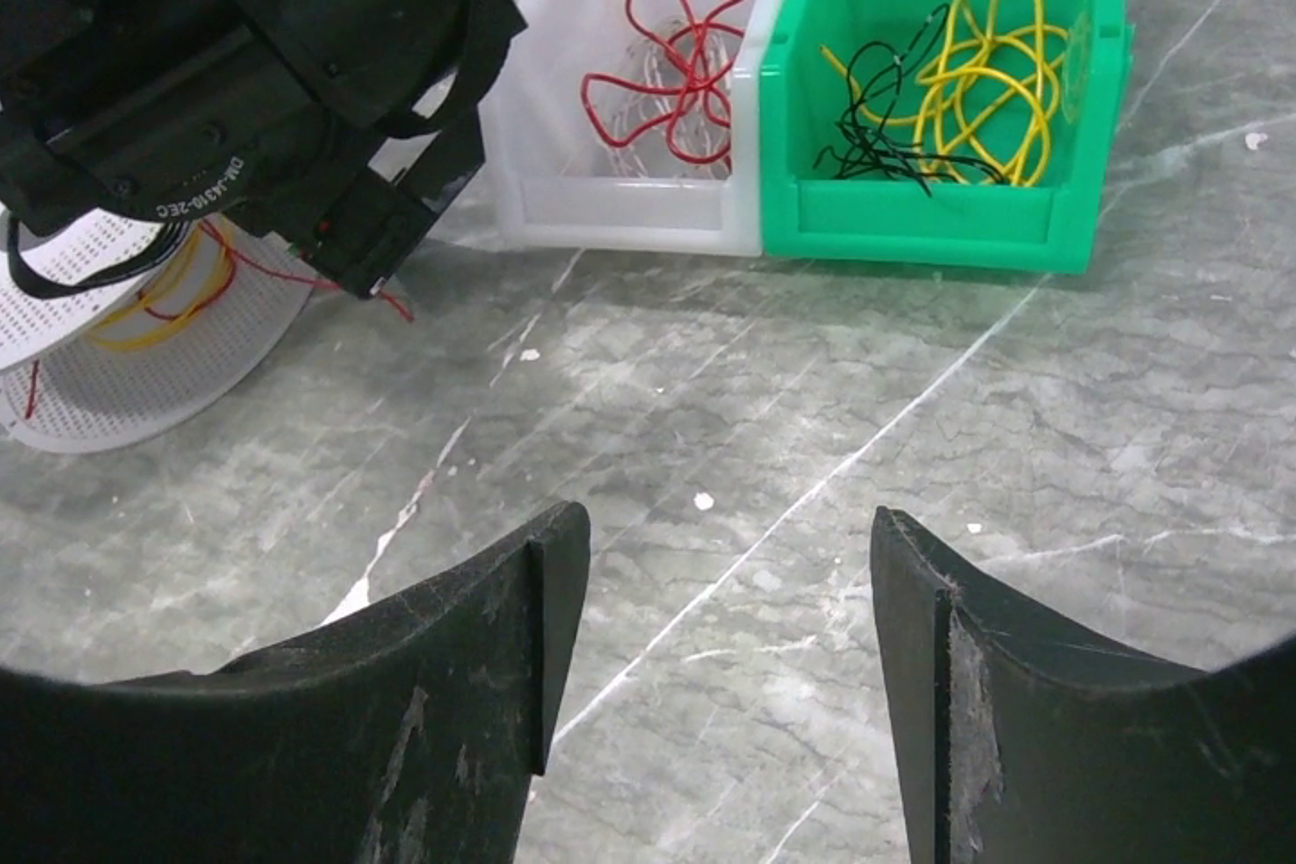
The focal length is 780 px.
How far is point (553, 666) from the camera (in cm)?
12.3
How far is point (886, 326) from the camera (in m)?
0.313
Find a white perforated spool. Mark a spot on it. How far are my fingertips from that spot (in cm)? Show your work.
Where the fingertips would meet: at (729, 526), depth ≈ 14.9 cm
White perforated spool: at (117, 396), depth ≈ 39.1 cm
Ahead = object depth - fingertip depth = 39.1 - 14.9 = 24.2 cm
Right of the fingertips ≈ -32.0 cm
Down from the fingertips ≈ -3.5 cm
Distance = √(ahead² + right² + down²) = √(24.2² + (-32.0)² + (-3.5)²) = 40.3 cm
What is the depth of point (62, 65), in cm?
19.0
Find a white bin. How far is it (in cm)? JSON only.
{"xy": [573, 206], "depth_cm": 32.7}
